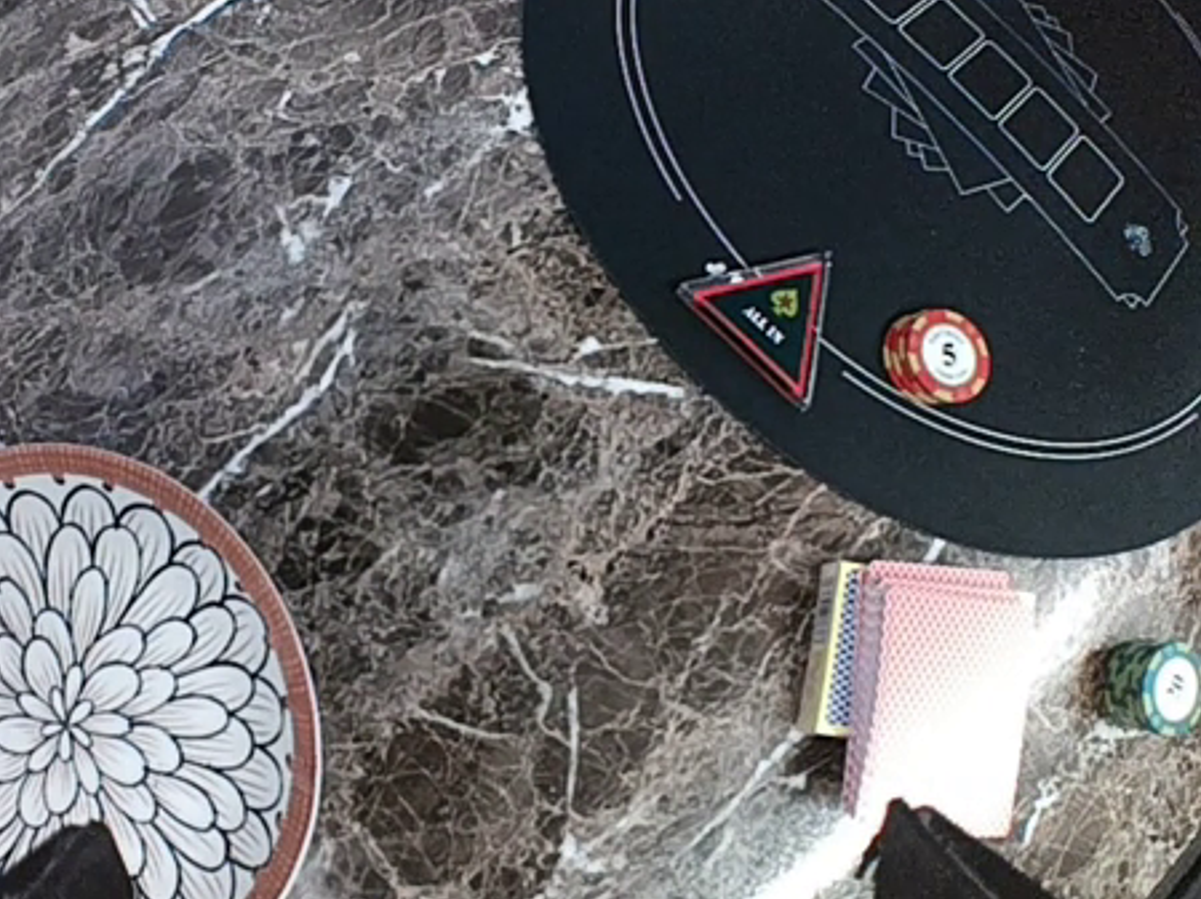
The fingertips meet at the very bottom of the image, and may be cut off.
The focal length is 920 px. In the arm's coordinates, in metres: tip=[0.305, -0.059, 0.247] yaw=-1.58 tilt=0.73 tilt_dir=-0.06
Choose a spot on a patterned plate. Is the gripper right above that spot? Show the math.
Patterned plate: pixel (60, 646)
Spot straight below the gripper: (472, 746)
Error right in the image ≈ -0.155 m
Error up in the image ≈ 0.033 m
Image right, in the arm's axes = (cos(yaw), sin(yaw)) = (cos(-1.58), sin(-1.58)) = (-0.009, -1.000)
Image up, in the arm's axes = (-sin(yaw), cos(yaw)) = (1.000, -0.009)
Move = error right × image right + error up × image up = -0.155 × (-0.009, -1.000) + 0.033 × (1.000, -0.009) = (0.034, 0.155) m
Target = tip + move = (0.305, -0.059) + (0.034, 0.155) = (0.339, 0.096) m
Length of the move = √(0.034² + 0.155²) = 0.159 m
Lined up (within 0.02 m)? 0.159 ≥ 0.02, so no
